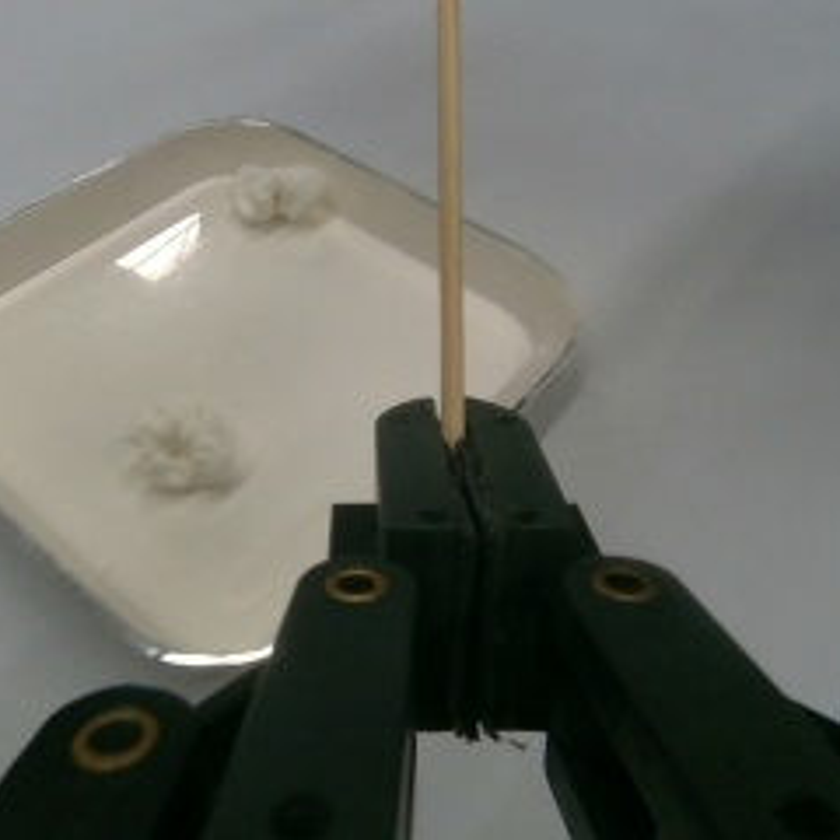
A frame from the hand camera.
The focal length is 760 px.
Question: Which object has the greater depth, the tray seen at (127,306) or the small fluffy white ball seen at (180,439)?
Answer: tray

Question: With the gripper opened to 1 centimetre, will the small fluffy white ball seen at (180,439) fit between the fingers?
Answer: No.

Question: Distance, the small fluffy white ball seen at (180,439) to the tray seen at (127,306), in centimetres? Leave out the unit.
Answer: 6.3

